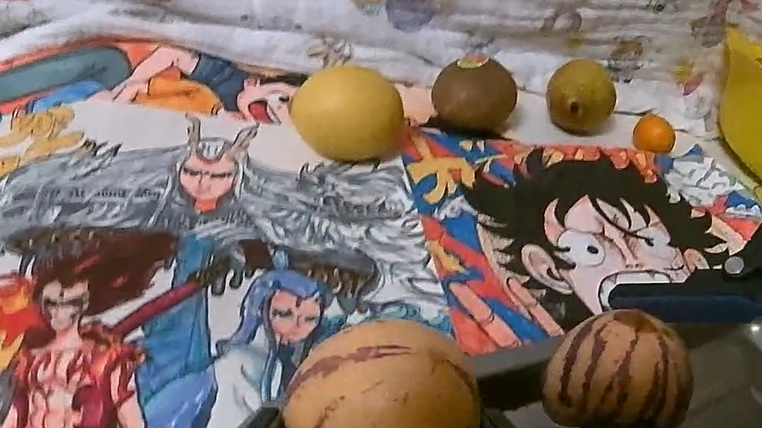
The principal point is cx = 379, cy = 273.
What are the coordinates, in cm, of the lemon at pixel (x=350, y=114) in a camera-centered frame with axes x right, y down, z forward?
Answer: (-1.6, -8.9, 30.2)
